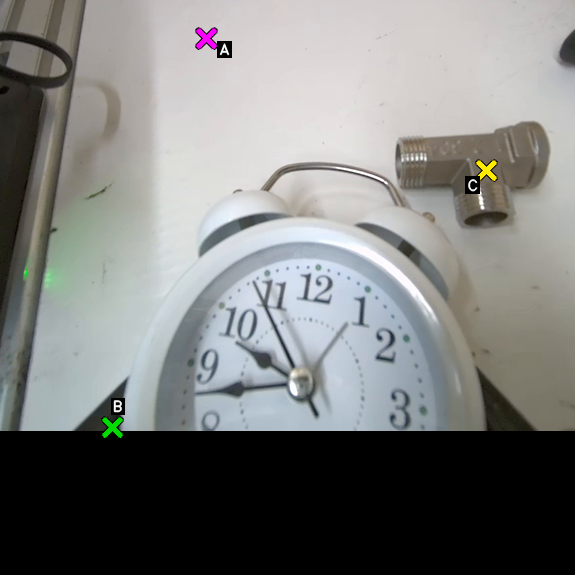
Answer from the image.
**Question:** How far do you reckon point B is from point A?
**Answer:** around 19.3cm

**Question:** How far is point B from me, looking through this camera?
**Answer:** around 6.7cm

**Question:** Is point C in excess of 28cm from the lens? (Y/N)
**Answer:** N

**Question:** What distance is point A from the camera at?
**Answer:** around 19.9cm

